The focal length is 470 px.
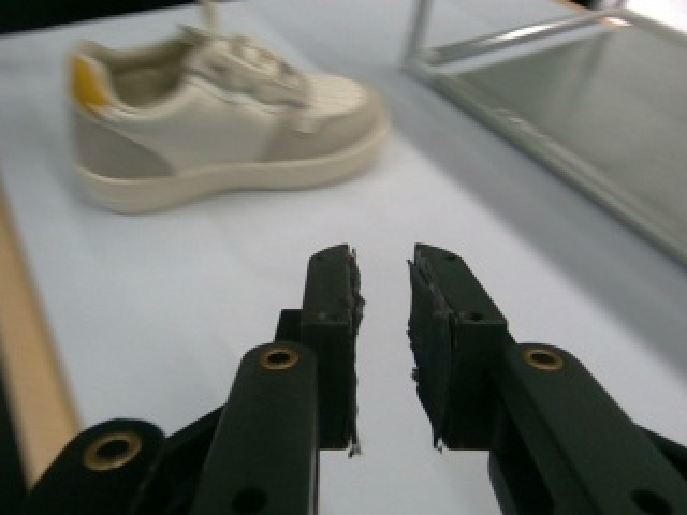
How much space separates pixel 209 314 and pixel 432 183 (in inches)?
5.61

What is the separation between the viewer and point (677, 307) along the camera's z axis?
8.56 inches

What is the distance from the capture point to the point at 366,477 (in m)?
0.161

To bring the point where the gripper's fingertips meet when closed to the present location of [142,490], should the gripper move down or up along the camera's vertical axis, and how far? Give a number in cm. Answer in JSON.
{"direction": "down", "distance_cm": 1.9}

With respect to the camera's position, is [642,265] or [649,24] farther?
[649,24]

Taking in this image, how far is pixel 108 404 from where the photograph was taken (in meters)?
0.172

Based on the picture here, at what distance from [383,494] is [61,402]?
122 mm

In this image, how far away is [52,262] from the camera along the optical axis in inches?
8.37

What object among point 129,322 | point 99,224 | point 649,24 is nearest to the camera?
point 129,322

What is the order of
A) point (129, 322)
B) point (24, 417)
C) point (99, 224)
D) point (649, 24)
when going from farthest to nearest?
1. point (649, 24)
2. point (99, 224)
3. point (129, 322)
4. point (24, 417)

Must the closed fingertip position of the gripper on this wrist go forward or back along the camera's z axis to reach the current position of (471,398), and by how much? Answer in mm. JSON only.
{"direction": "back", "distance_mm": 35}

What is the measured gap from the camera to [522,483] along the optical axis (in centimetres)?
6.5

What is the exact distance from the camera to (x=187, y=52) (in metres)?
0.211

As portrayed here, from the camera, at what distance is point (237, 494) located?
0.155 ft

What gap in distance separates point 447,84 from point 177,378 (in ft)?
0.856

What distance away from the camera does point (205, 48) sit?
208 millimetres

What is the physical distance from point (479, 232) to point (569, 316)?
59 mm

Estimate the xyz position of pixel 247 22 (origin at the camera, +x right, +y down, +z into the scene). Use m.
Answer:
(-0.079, -0.195, 0.385)

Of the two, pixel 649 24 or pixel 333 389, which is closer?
pixel 333 389

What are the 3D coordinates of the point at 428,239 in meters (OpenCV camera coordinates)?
(0.043, -0.009, 0.237)

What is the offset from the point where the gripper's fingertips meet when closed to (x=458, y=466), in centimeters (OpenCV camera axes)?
(3.2, 6.8, 5.2)

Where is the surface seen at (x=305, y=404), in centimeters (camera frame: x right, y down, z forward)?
(-0.5, 1.9, 6.0)

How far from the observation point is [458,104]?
321 millimetres

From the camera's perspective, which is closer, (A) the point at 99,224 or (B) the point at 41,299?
(B) the point at 41,299

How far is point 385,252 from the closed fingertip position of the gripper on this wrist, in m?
0.117

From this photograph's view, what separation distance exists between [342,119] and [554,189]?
130 mm

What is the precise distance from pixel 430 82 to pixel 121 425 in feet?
1.063
